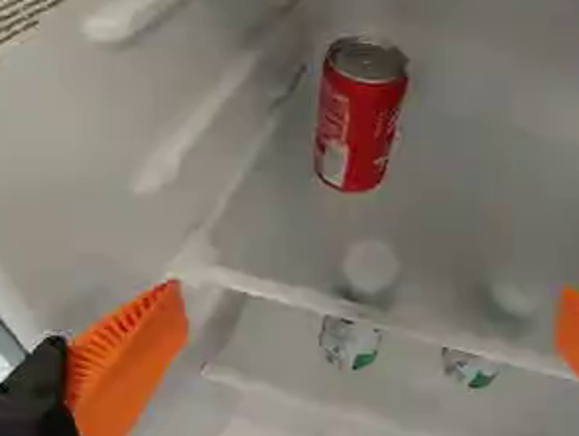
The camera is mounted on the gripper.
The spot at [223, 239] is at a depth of 343 mm.
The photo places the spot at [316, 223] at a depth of 374 mm.
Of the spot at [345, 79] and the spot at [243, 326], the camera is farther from the spot at [243, 326].
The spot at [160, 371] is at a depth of 172 mm.
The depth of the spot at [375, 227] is 378 mm.
